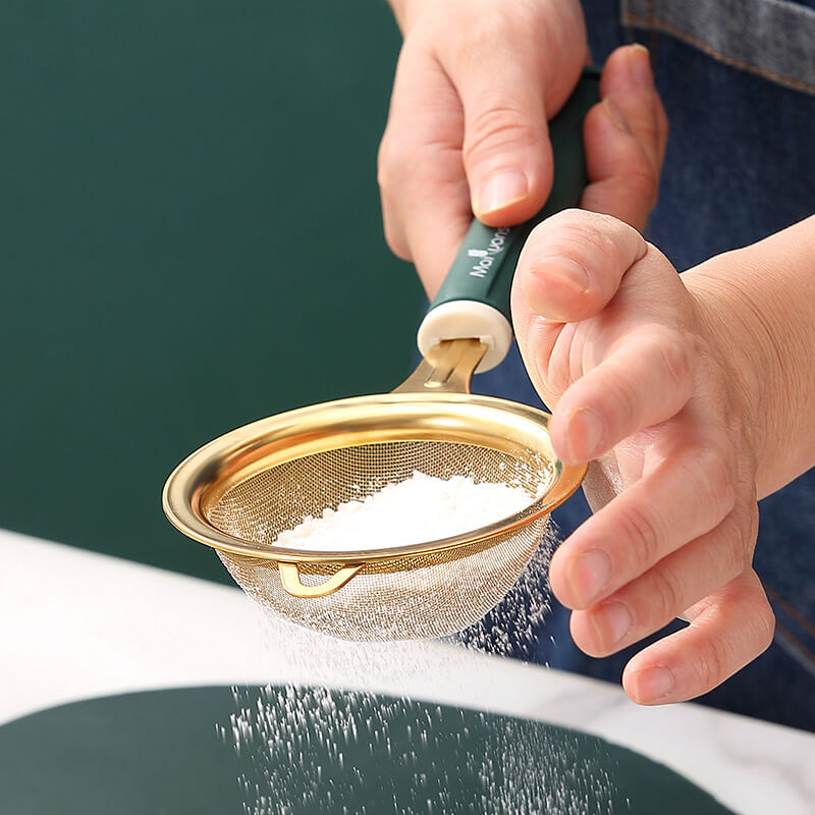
- longest dimension the gold sieve rim at (361, 432)
Roughly is fine.
- Looks like 4 inches.
- What's the physical length of the sieve mesh at (382, 581)? Roughly is fine.
- 3 inches, roughly.
- Estimate the camera's range to the sieve mesh at (382, 581). Roughly is fine.
- It's 14 inches away.
- How distant is the sieve mesh at (382, 581) from the gold sieve rim at (361, 432)? Roughly is fine.
- My estimate is 2 inches.
